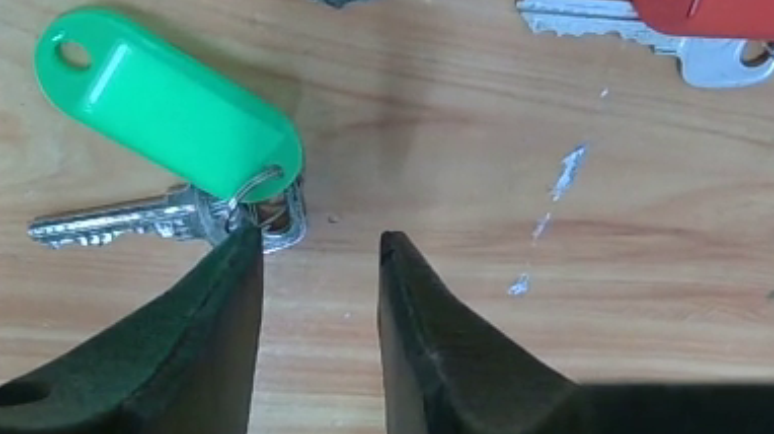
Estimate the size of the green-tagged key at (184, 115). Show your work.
Actual span: about 4.9 cm
Opposite edges: (44, 37), (297, 178)
Span in pixels = sqrt((297 - 44)^2 + (178 - 37)^2) = 290 px
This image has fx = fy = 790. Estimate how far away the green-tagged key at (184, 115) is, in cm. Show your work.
Depth = focal length * actual span / span in pixels = 790 * 4.9 / 290 = 13.3 cm
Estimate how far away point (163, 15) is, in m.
0.13
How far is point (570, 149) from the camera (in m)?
0.15
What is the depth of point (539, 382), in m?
0.08
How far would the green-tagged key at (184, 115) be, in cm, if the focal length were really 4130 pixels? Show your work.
Depth = focal length * actual span / span in pixels = 4130 * 4.9 / 290 = 69.8 cm
